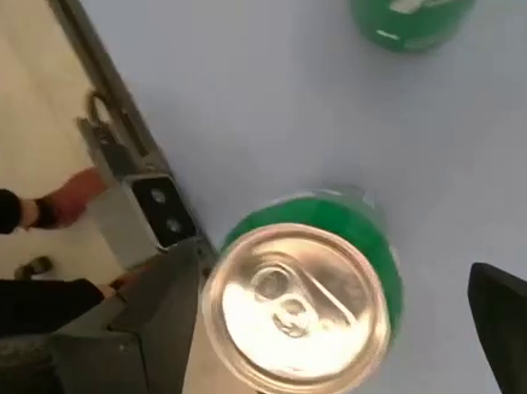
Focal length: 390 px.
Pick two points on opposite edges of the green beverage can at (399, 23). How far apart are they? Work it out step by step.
Real size ≈ 5.0 cm
Edges: (357, 23), (460, 23)
Apparent size = 460 - 357 = 103 px
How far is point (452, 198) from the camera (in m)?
0.206
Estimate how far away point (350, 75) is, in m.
0.207
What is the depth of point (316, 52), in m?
0.208
